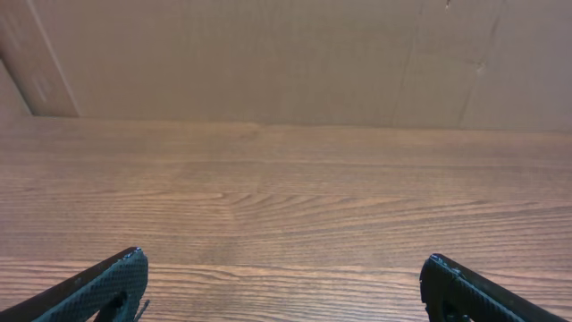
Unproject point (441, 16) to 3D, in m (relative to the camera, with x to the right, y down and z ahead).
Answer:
(0.269, -0.254, 0.501)

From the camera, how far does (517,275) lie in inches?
11.59

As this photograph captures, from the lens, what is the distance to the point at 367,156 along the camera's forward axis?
19.58 inches

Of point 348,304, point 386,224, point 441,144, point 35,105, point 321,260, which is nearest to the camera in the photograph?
point 348,304

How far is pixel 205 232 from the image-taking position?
0.34 m

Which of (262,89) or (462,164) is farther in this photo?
(262,89)

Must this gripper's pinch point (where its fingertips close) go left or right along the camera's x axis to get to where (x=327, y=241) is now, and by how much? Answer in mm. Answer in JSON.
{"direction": "right", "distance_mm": 47}

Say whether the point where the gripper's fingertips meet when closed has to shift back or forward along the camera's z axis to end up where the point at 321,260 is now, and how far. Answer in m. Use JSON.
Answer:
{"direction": "forward", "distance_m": 0.209}

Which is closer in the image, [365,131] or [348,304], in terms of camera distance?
[348,304]

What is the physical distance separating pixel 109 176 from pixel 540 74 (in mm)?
784

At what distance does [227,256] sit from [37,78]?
568 millimetres

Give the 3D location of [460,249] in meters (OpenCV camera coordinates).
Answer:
(0.196, 0.098, 0.324)

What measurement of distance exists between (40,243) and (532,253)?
54.3cm

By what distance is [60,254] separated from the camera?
30.1 cm

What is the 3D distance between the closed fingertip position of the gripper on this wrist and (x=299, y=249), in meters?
0.23

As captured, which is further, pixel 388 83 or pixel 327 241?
pixel 388 83

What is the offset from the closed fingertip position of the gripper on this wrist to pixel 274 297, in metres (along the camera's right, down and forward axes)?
(-0.010, 0.091, 0.172)

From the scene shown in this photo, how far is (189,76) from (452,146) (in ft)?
1.70

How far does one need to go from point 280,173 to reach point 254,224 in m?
0.11

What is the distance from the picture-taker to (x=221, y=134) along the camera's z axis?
0.56m

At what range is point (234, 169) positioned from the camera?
45.1 cm

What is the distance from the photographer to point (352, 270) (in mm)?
295

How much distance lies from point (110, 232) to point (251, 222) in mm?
161

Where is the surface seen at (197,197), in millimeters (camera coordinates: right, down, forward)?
(-120, 47, 391)

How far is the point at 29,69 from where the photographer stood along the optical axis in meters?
0.56

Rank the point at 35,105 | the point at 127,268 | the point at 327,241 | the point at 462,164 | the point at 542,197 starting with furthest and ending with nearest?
the point at 35,105
the point at 462,164
the point at 542,197
the point at 327,241
the point at 127,268

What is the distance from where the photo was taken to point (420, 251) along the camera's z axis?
318 mm
